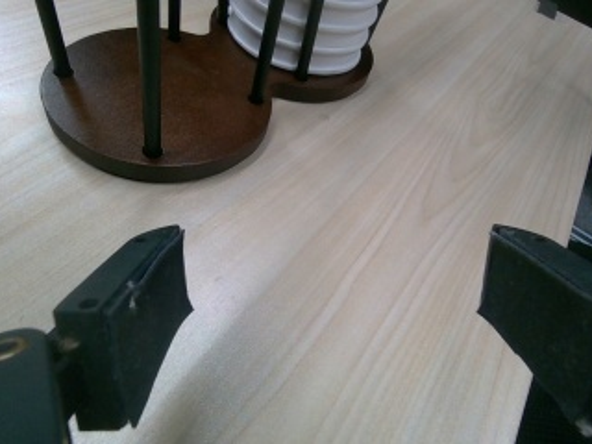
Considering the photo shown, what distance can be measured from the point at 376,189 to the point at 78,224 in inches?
5.48

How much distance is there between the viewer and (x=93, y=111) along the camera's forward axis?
178 mm

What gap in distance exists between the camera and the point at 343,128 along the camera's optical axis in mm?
232

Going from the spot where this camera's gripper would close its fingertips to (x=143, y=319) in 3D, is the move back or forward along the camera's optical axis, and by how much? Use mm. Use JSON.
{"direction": "back", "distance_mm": 38}

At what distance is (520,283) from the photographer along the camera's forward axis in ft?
0.265

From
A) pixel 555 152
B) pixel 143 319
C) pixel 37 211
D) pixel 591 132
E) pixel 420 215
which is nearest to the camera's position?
pixel 143 319

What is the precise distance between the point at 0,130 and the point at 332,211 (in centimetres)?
15.1

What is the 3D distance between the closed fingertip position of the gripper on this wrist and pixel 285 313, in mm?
54

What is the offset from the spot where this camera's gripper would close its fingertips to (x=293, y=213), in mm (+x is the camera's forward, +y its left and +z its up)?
(73, 11, 11)

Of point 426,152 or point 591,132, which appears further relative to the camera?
point 591,132

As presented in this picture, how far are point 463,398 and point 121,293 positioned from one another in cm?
13.9

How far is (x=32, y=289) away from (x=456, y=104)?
0.269 meters

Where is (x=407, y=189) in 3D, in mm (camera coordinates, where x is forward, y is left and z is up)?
(216, -60, 17)

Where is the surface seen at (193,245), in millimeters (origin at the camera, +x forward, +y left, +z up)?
(164, 42, -9)

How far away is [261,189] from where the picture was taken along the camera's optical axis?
0.626 feet

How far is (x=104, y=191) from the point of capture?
0.554 feet

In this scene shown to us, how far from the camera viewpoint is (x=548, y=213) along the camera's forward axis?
23.5 cm

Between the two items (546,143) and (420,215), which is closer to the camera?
(420,215)

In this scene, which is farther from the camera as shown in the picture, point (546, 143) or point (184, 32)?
point (546, 143)

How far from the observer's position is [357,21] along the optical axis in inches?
8.56

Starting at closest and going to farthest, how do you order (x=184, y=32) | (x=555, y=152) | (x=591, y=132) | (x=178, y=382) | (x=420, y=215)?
(x=178, y=382) → (x=420, y=215) → (x=184, y=32) → (x=555, y=152) → (x=591, y=132)

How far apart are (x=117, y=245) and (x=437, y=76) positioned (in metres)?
0.251

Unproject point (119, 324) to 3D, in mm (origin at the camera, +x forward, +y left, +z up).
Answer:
(67, 29, -17)

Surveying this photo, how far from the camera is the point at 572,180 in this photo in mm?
262

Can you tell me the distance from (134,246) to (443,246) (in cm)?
15.5

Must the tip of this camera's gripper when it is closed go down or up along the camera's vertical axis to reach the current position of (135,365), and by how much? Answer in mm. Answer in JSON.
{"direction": "down", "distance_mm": 19}

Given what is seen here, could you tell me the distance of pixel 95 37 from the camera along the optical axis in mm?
209
